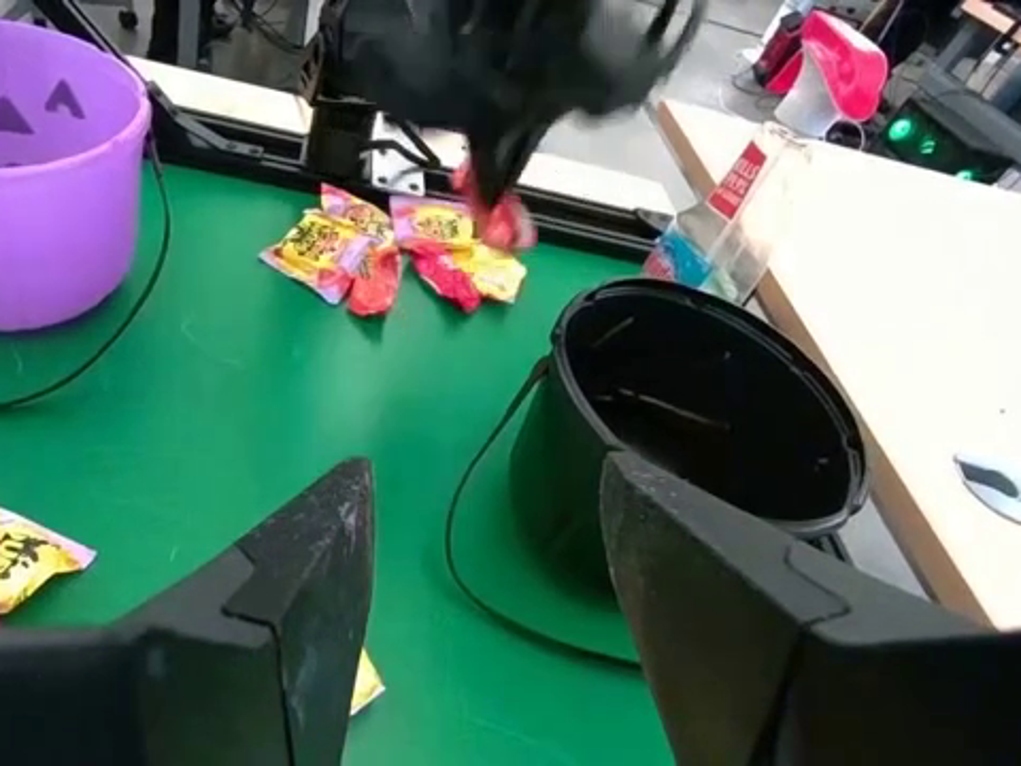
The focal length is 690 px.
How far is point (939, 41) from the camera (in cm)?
332.4
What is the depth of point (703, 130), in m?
0.920
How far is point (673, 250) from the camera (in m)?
0.520
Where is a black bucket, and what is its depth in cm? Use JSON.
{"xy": [681, 384], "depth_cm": 46.1}
